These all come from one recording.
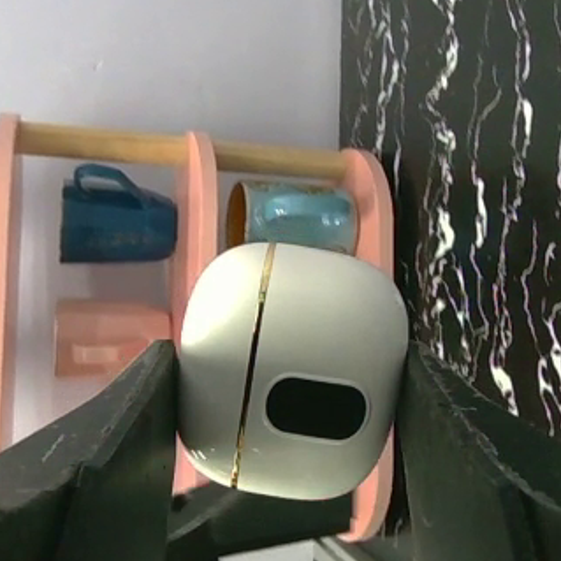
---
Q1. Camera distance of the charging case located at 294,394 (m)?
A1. 0.129

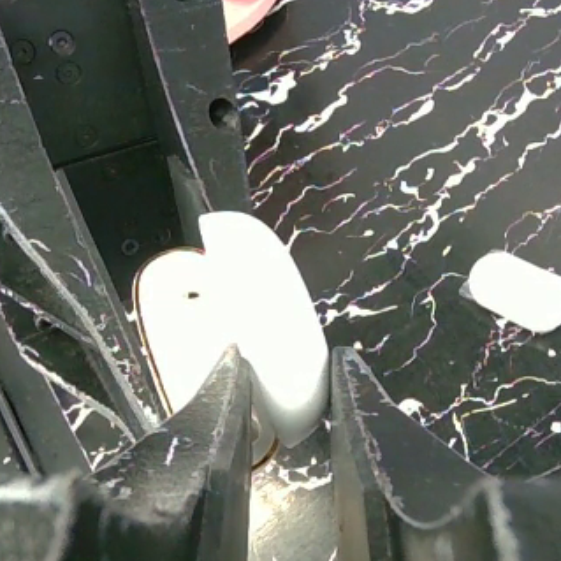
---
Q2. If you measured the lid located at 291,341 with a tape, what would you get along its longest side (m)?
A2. 0.050

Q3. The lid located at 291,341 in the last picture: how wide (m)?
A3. 0.018

